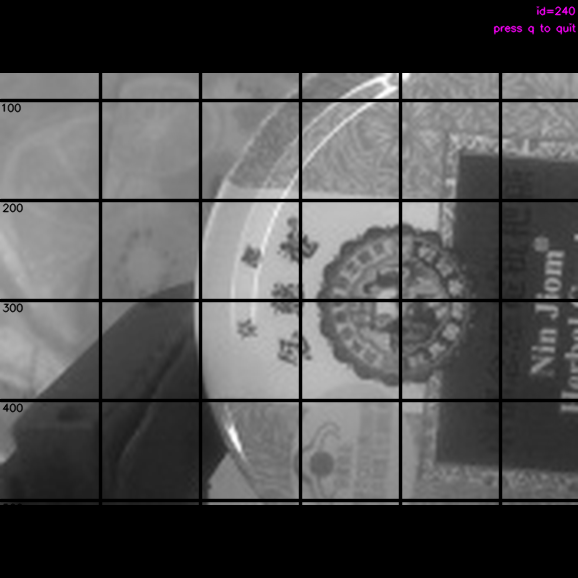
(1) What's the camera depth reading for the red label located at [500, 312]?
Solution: 71 mm
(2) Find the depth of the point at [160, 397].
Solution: 72 mm
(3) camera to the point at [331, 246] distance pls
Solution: 72 mm
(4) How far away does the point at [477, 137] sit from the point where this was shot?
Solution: 70 mm
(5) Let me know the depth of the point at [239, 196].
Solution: 74 mm
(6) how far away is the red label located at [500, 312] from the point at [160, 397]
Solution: 34 mm
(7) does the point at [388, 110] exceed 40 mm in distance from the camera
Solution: yes
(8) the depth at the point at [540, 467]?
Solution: 72 mm
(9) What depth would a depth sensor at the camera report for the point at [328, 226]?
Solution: 72 mm
